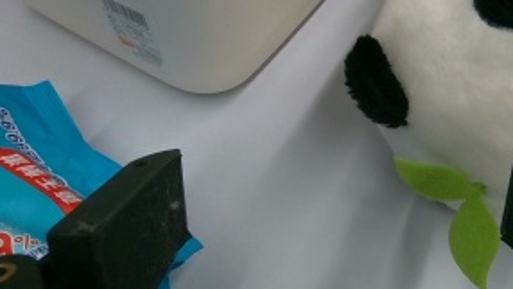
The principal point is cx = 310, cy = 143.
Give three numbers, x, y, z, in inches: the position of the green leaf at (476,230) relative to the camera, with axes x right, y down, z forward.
(2.4, 1.2, 5.5)
